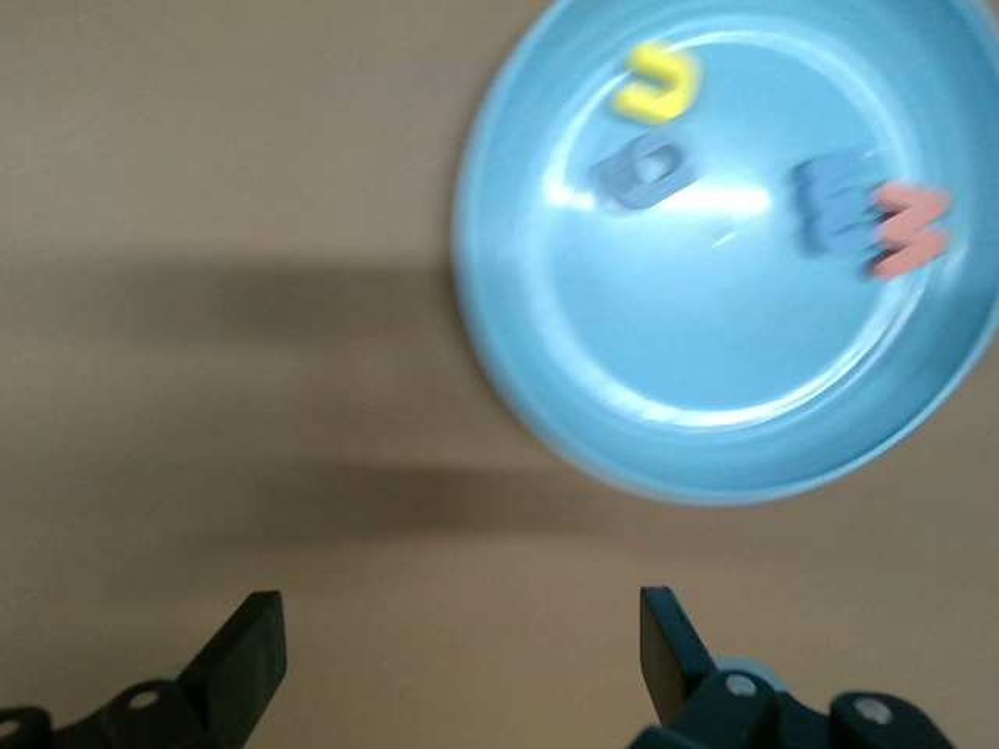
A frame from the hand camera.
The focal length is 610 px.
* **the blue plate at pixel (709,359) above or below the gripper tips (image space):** above
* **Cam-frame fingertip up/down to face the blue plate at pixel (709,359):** up
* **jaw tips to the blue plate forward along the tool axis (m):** 0.08
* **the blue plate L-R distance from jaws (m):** 0.09 right
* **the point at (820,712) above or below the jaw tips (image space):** below
